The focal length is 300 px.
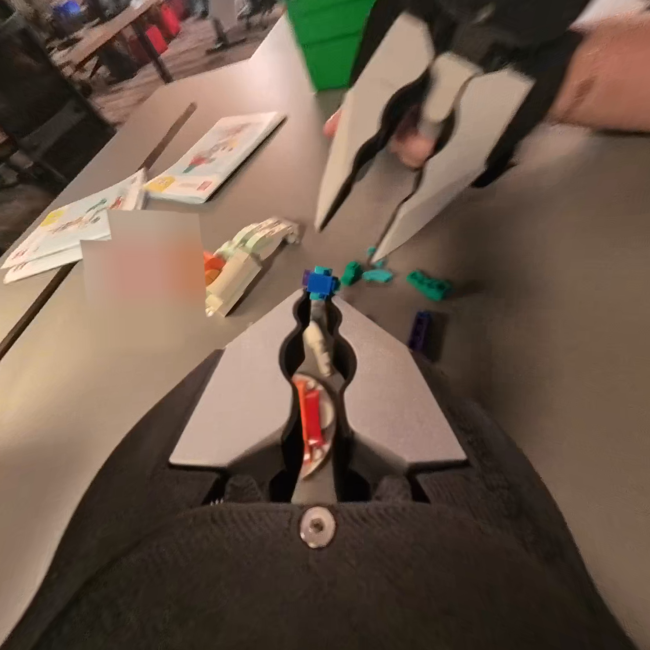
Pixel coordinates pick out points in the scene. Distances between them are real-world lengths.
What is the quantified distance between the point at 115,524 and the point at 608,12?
553 millimetres

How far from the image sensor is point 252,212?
30.4 cm

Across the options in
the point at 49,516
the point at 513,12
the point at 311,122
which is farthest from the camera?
the point at 311,122

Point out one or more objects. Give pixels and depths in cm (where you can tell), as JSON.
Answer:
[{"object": "grey table", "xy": [121, 354]}, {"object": "white assembly", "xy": [243, 267], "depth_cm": 22.3}, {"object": "green bin", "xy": [327, 30], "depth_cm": 33.4}, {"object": "purple brick", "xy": [422, 329], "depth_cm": 18.2}, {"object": "teal bricks", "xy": [378, 276], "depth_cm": 21.5}]

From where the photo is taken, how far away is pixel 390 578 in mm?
45

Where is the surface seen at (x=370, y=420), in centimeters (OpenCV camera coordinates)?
(1.1, 2.3, 7.3)

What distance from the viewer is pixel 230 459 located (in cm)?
6.4

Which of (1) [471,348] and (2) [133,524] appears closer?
(2) [133,524]

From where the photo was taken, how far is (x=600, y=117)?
0.676 feet

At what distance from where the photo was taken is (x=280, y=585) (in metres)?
0.044

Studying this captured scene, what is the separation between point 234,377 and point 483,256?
19.1cm

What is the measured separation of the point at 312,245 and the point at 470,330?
0.472 ft

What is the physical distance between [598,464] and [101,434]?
0.971 ft

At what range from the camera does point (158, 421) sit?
72 millimetres

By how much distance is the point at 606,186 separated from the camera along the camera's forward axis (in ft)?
0.681

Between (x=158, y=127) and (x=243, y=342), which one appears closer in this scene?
(x=243, y=342)

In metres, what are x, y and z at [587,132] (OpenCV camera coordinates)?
(0.204, -0.151, 0.233)

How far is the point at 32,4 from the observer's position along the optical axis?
3.354 metres
